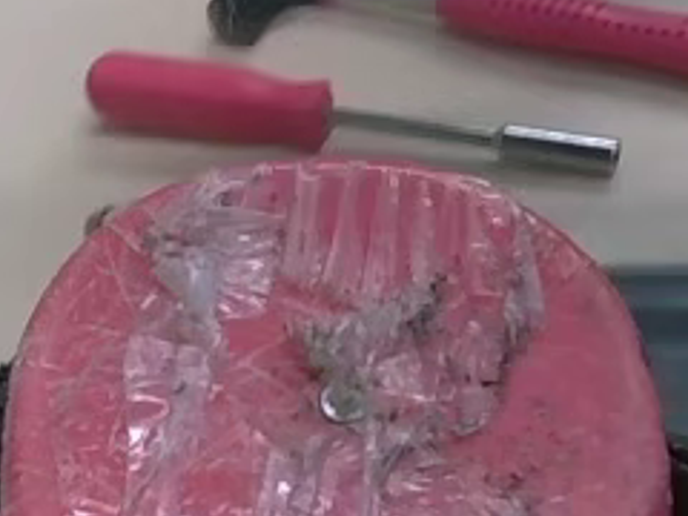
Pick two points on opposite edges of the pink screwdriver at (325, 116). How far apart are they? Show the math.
Actual size ≈ 16.3 cm
Edge pixels: (86, 84), (617, 157)
Size in the image = √((617 − 86)² + (157 − 84)²) = 536 px
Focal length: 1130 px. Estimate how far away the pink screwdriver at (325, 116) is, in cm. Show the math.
Depth = focal length × actual size / size in the image = 1130 × 16.3 / 536 = 34.4 cm
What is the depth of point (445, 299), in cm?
9.9
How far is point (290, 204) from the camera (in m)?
0.105
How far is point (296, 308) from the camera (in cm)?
9.9
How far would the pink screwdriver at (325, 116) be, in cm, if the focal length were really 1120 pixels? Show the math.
Depth = focal length × actual size / size in the image = 1120 × 16.3 / 536 = 34.1 cm
